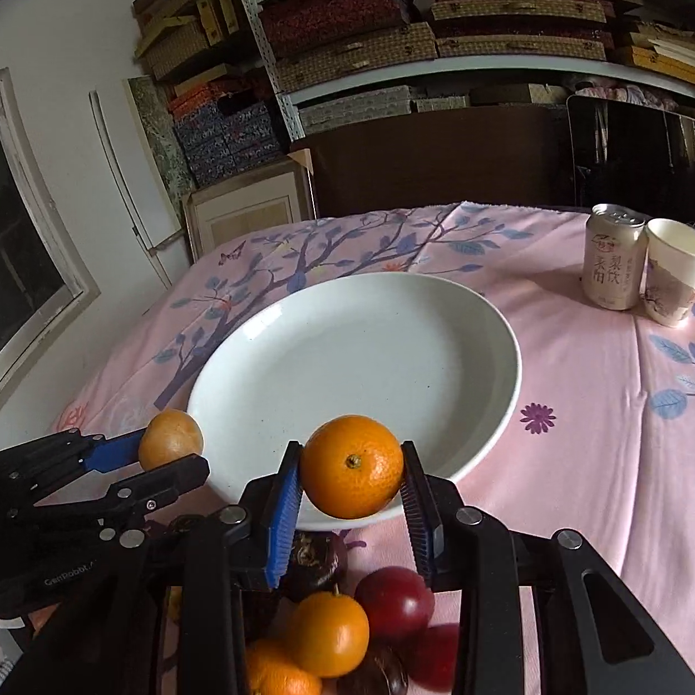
Question: Give me the range from the camera to the small orange at (351, 461). Round it.
Answer: 4 inches

Question: I'd like the distance from the camera to the white plate. Round it.
Answer: 11 inches

Question: Depth estimate for the drink can, please. Round it.
Answer: 8 inches

